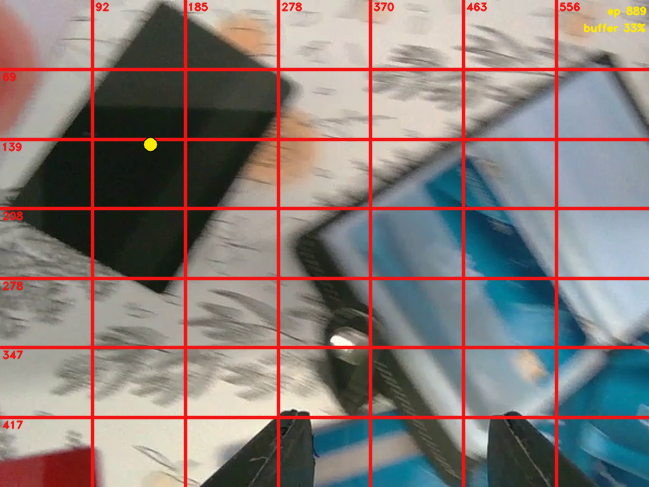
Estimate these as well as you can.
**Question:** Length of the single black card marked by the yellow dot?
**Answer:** 8.4 cm

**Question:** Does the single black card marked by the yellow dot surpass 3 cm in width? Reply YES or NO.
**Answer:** YES

